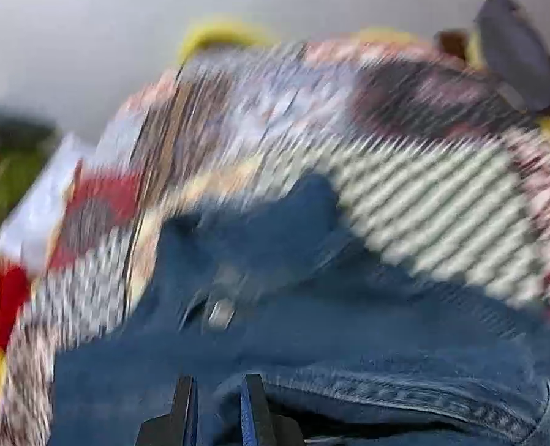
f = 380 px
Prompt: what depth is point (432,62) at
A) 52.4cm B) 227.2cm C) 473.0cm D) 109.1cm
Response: A)

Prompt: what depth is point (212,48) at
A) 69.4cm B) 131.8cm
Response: B)

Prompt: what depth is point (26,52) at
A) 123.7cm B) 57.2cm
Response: A)

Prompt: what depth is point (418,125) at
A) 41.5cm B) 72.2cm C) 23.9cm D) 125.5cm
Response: A)

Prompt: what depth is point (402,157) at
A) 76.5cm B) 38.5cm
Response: B)

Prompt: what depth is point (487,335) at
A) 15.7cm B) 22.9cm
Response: B)

